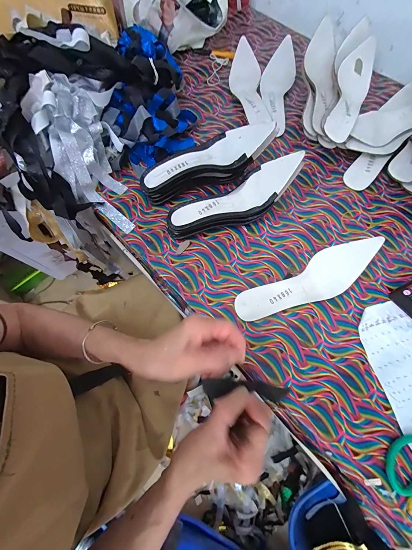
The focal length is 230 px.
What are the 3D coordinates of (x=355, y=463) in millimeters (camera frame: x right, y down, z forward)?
(210, 266, 330)

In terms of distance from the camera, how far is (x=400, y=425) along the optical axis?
34.6 centimetres

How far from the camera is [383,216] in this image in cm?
46.3

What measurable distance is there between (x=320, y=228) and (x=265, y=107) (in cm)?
32.9

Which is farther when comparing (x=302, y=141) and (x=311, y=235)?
(x=302, y=141)

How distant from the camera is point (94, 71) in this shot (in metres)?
0.462

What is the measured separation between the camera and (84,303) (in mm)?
522

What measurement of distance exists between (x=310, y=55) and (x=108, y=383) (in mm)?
789

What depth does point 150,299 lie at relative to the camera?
0.503 meters

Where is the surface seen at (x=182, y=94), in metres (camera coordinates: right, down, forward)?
(-0.059, -0.460, 0.597)

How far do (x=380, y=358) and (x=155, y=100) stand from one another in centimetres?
64.6

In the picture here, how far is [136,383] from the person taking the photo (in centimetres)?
43.5

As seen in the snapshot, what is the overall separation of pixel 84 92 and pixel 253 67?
0.415 metres

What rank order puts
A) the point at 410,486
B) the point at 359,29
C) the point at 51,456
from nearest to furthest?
the point at 51,456, the point at 410,486, the point at 359,29

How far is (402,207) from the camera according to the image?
1.543ft

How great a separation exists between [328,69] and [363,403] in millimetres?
677

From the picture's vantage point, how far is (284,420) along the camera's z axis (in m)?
0.414

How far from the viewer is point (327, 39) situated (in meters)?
0.521

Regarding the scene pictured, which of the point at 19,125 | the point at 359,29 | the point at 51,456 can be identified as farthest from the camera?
the point at 359,29

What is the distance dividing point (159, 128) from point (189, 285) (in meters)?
0.345

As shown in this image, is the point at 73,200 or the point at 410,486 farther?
the point at 73,200

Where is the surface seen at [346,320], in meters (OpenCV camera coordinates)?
(0.237, 0.077, 0.396)
